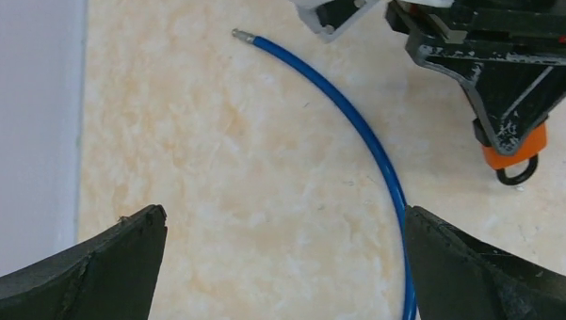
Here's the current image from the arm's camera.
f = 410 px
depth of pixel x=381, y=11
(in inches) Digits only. 15.2
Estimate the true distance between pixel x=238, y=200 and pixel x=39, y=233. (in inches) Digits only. 12.3
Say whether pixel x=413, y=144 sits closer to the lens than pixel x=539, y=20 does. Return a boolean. false
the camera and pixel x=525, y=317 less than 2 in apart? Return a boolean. false
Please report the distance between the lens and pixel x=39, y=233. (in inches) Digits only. 22.0
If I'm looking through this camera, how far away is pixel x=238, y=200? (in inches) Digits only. 17.9
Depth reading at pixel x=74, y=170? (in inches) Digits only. 22.8
